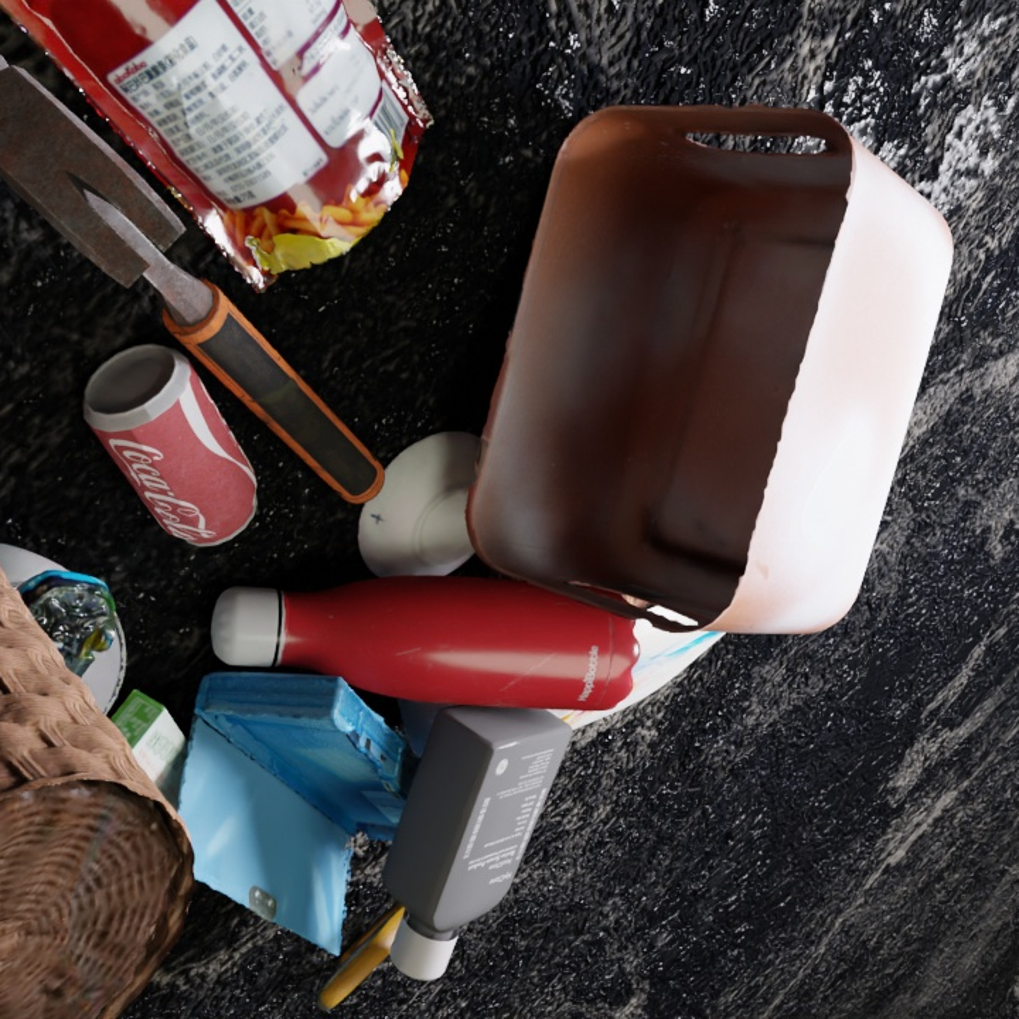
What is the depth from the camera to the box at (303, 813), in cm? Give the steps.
Edge pixels: (324, 675), (324, 951)
Physical span across the view: about 16.2 cm
Apparent span = 951 - 675 = 276 px
Focal length: about 1300 px
Distance from the camera = focal length * physical span / apparent span = 1300 * 16.2 / 276 = 76.3 cm
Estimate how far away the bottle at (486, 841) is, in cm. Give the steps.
Edge pixels: (512, 710), (405, 975)
Physical span across the view: about 17.1 cm
Apparent span = sqrt((512 - 405)^2 + (975 - 710)^2) = 286 px
Distance from the camera = focal length * physical span / apparent span = 1300 * 17.1 / 286 = 77.7 cm
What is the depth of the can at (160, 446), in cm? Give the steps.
Edge pixels: (112, 356), (234, 538)
Physical span across the view: about 10.5 cm
Apparent span = sqrt((234 - 112)^2 + (538 - 356)^2) = 219 px
Distance from the camera = focal length * physical span / apparent span = 1300 * 10.5 / 219 = 62.3 cm
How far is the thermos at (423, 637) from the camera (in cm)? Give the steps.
Edge pixels: (210, 626), (636, 650)
Physical span across the view: about 24.2 cm
Apparent span = sqrt((636 - 210)^2 + (650 - 626)^2) = 427 px
Distance from the camera = focal length * physical span / apparent span = 1300 * 24.2 / 427 = 73.7 cm
